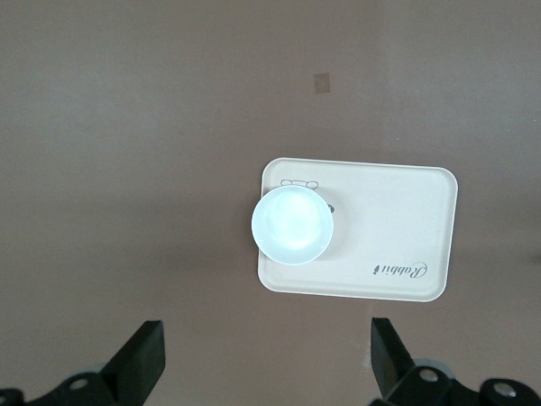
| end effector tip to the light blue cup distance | 0.382 meters |
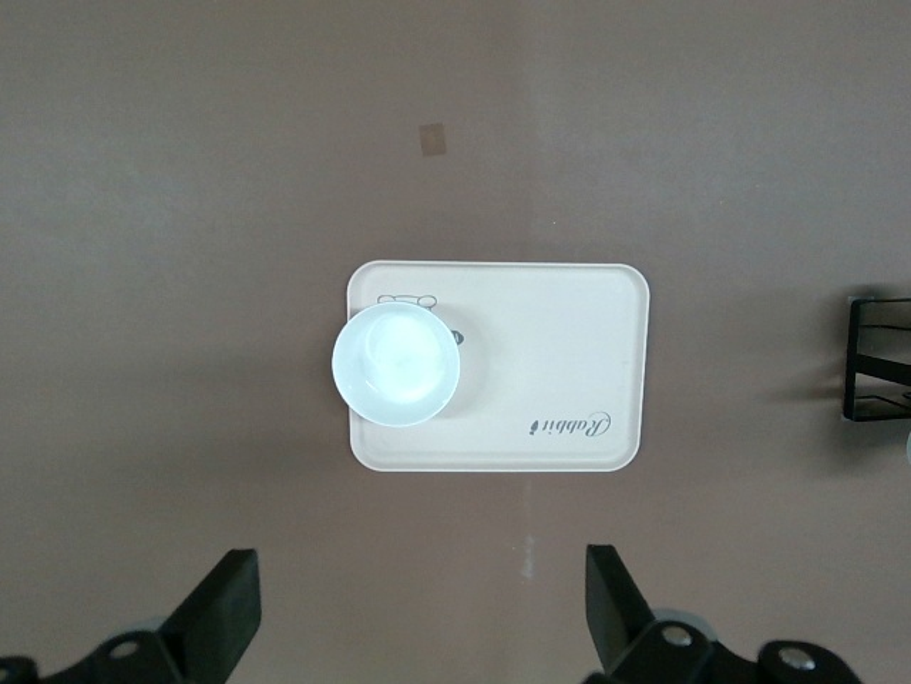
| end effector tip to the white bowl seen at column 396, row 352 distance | 0.393 meters |
